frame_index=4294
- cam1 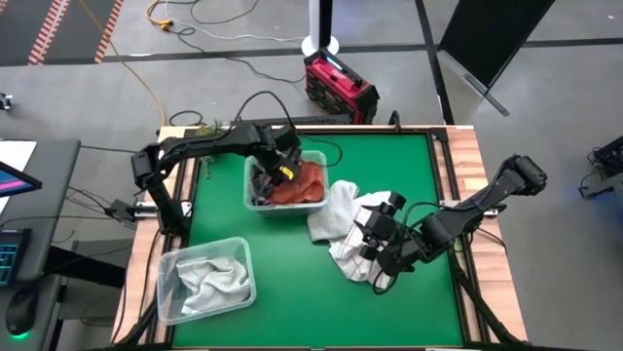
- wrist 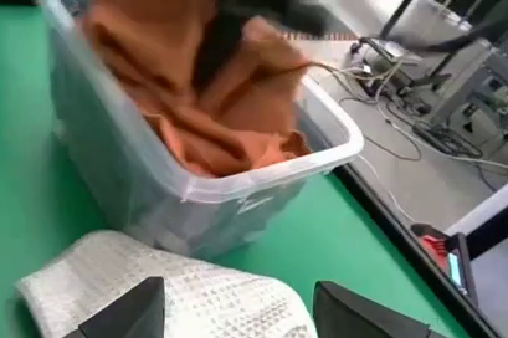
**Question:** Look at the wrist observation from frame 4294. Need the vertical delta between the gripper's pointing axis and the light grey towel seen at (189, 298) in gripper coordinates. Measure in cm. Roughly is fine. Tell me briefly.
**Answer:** Jog 9 cm down.

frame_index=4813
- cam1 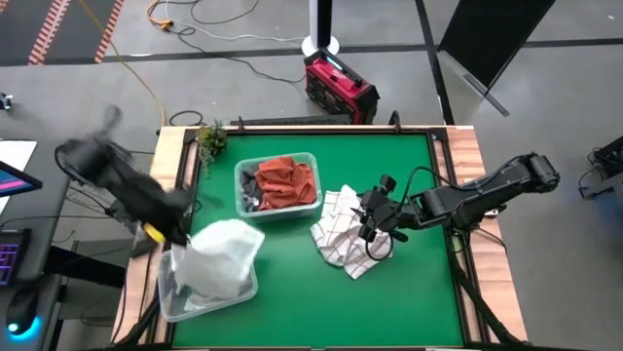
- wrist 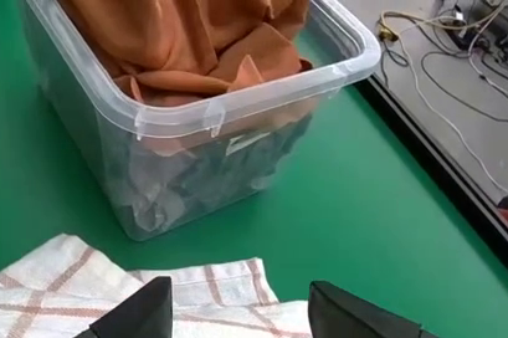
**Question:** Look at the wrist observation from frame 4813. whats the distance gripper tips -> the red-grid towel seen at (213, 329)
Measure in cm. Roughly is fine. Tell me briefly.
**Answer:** I'd put it at 11 cm.

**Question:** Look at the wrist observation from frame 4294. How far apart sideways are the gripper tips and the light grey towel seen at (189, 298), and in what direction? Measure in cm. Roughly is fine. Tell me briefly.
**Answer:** Something like 2 cm left.

